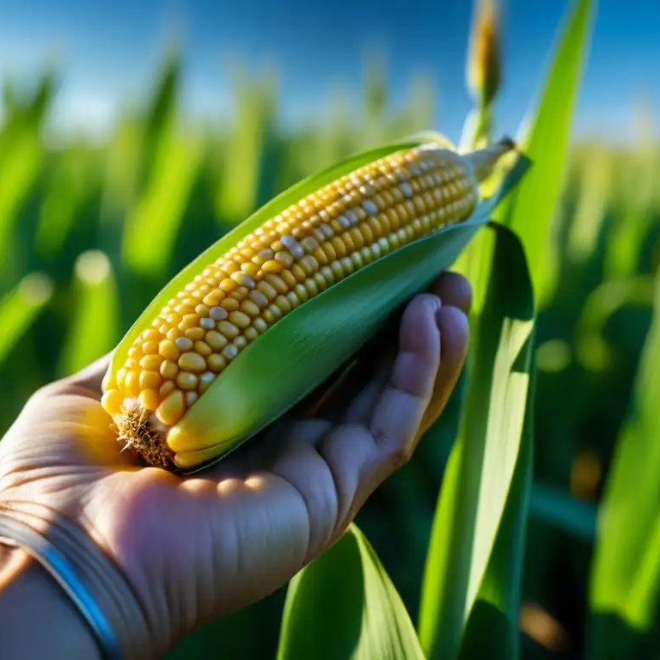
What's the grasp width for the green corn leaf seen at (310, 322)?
Approximately 58 millimetres
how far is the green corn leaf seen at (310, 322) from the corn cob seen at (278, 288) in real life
Approximately 17 millimetres
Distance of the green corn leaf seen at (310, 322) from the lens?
Approximately 397 millimetres
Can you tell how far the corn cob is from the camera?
Approximately 405 millimetres
